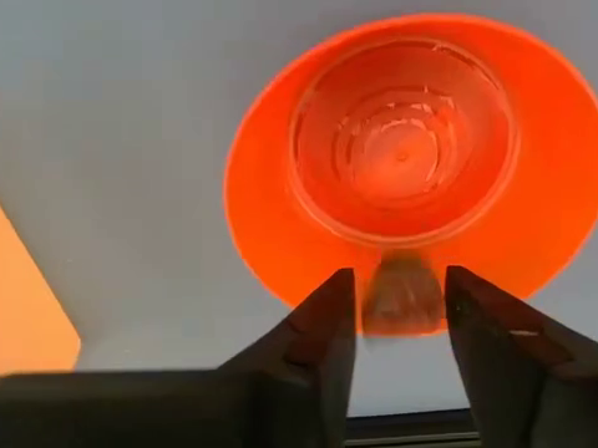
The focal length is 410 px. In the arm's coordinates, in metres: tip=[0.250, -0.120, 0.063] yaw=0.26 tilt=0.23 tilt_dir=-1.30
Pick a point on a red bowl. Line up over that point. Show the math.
Red bowl: pixel (417, 162)
Spot straight below the gripper: (385, 175)
Gap right in the image ≈ 0.013 m
Gap up in the image ≈ 0.005 m
Image right, in the arm's axes = (cos(yaw), sin(yaw)) = (cos(0.26), sin(0.26)) = (0.966, 0.257)
Image up, in the arm's axes = (-sin(yaw), cos(yaw)) = (-0.257, 0.966)
Move = gap right × image right + gap up × image up = 0.013 × (0.966, 0.257) + 0.005 × (-0.257, 0.966) = (0.011, 0.008) m
Target = tip + move = (0.250, -0.120) + (0.011, 0.008) = (0.261, -0.112) m
Length of the move = √(0.011² + 0.008²) = 0.014 m
Lined up before the move (within 0.02 m)? 0.014 < 0.02, so yes
